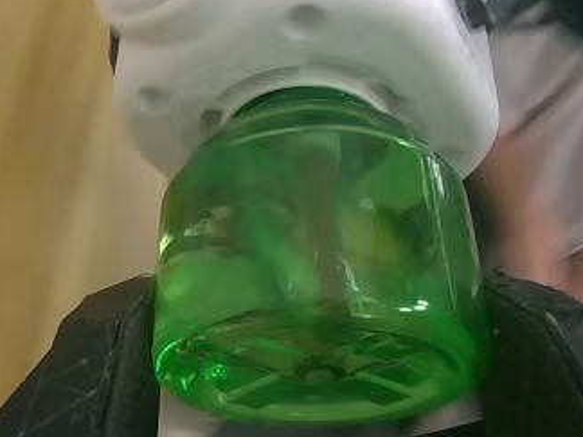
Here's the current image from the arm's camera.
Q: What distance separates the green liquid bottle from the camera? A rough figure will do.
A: 3 in
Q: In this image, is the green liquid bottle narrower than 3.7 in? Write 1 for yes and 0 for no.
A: 1
